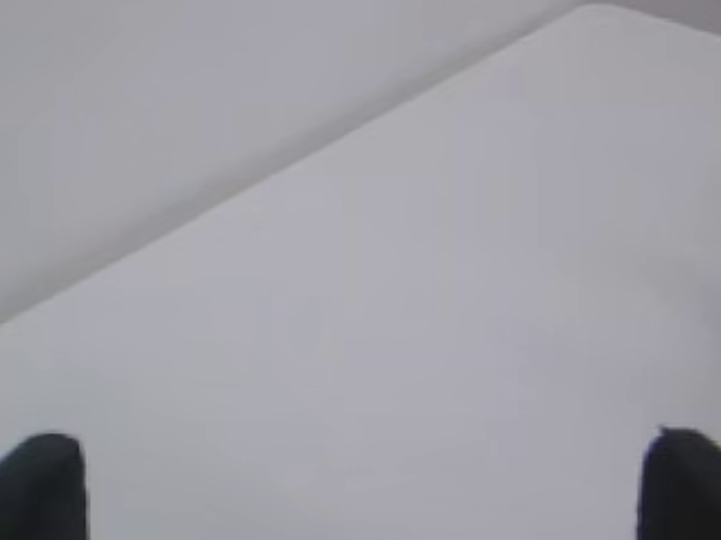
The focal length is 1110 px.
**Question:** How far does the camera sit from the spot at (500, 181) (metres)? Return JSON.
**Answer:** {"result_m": 0.699}

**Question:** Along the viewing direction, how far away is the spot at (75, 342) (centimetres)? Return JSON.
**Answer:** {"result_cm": 55.0}

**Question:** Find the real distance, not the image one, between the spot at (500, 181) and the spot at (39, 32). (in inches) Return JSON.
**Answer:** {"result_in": 12.1}

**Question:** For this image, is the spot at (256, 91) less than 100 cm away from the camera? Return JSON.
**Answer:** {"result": true}

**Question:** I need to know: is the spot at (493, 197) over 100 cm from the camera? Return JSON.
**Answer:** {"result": false}

